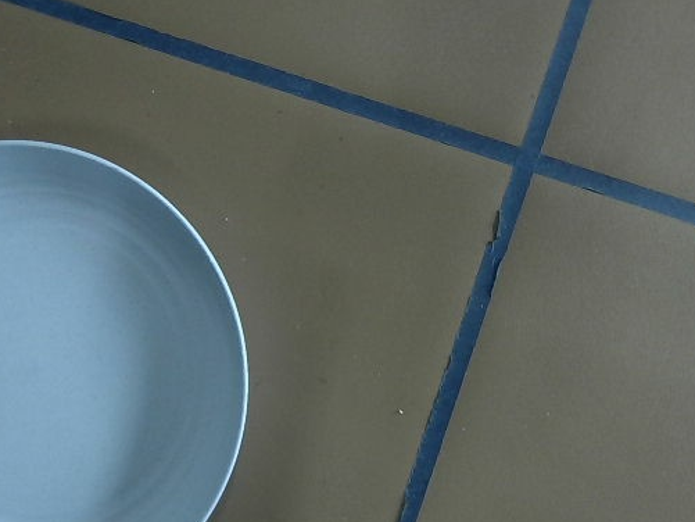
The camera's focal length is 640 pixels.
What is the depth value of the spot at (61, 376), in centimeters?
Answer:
32.3 cm
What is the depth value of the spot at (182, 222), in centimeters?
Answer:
30.6 cm
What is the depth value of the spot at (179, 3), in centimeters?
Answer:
32.3 cm
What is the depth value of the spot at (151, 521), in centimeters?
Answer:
31.7 cm
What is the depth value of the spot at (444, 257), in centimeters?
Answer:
32.4 cm
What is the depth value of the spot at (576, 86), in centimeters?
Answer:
32.1 cm
